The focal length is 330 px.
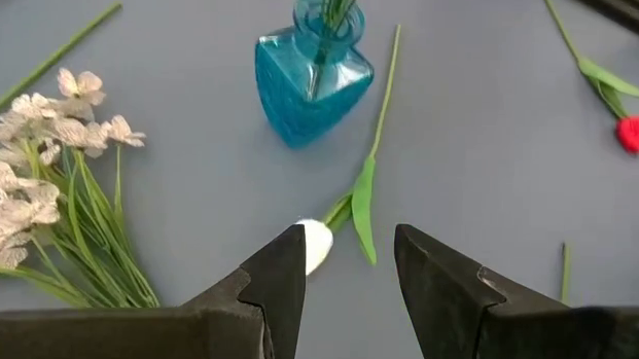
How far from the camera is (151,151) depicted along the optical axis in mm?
275

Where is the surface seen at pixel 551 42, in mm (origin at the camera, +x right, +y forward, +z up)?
(332, 475, 196)

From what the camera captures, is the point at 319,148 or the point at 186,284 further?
the point at 319,148

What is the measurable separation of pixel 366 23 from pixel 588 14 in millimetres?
403

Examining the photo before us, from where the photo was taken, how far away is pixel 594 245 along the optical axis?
343 millimetres

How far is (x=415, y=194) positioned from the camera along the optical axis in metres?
0.32

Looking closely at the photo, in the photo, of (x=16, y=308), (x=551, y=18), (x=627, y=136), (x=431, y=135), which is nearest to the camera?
(x=16, y=308)

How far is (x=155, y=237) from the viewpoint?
248 millimetres

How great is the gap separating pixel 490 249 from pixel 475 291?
0.934ft

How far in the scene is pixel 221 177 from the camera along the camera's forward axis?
0.28 metres

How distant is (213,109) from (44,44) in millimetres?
155

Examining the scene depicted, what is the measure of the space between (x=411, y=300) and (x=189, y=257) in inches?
7.90

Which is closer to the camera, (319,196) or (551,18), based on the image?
(319,196)

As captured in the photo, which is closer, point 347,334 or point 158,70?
point 347,334

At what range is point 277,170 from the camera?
0.29 metres

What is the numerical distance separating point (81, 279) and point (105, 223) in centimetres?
3.8

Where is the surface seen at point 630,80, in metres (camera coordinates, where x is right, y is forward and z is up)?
(0.454, 0.483, 0.144)

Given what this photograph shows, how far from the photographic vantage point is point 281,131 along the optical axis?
29.3 centimetres

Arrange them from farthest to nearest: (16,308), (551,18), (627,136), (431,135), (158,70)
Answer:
(551,18) > (627,136) > (431,135) > (158,70) > (16,308)

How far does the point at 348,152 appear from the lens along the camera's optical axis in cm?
31.9

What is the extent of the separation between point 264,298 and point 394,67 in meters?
0.36

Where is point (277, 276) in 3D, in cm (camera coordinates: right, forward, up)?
(-0.9, 7.0, -2.0)

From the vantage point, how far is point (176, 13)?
33.9cm
